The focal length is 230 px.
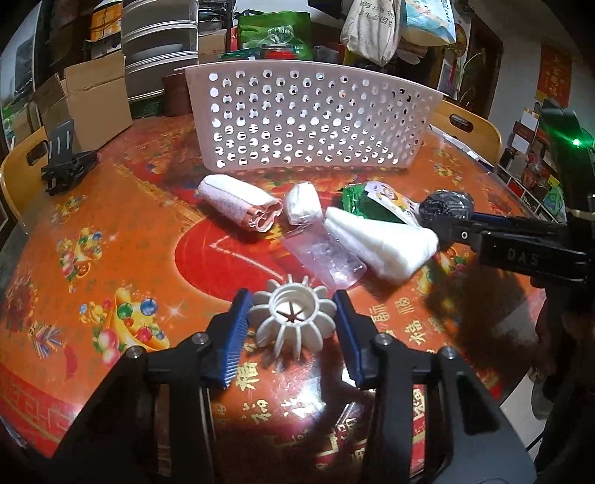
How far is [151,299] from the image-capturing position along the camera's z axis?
130 millimetres

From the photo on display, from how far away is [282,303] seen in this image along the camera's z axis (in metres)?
0.10

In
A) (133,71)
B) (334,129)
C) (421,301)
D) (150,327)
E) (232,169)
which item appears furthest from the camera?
(133,71)

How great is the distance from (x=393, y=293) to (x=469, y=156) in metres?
0.52

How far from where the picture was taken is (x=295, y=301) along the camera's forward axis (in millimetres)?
105

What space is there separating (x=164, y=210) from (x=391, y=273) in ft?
0.66

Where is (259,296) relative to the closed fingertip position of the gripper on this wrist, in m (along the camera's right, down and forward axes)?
(-0.016, -0.005, -0.018)

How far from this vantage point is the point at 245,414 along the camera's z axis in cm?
8.8

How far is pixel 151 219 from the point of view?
0.19 metres

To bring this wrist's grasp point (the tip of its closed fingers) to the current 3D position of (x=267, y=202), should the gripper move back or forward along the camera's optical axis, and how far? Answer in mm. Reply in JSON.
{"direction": "forward", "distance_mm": 33}

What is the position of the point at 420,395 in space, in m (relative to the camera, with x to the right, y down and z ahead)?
(0.075, 0.092, 0.093)

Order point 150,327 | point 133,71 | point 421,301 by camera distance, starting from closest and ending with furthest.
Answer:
point 150,327 < point 421,301 < point 133,71

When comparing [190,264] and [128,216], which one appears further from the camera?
[128,216]

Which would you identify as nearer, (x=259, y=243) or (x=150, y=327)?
(x=150, y=327)

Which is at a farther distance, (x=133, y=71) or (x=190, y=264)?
(x=133, y=71)

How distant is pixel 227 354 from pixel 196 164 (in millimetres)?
252

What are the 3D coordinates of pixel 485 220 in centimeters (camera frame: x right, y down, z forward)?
(19.1, -1.6, 16.5)

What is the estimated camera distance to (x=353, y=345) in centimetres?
7.3

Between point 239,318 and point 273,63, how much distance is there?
18.6cm

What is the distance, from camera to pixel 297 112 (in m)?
0.19

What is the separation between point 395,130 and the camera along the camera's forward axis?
0.22m

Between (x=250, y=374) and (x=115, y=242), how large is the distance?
0.529ft

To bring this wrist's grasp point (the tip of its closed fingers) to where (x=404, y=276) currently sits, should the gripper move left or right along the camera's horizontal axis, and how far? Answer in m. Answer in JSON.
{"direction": "right", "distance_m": 0.070}

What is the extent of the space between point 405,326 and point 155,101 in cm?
69.9

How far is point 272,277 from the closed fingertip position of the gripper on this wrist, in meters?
0.03

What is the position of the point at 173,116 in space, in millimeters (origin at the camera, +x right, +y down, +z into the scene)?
(-286, -293, 450)

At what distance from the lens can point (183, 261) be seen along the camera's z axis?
15.5cm
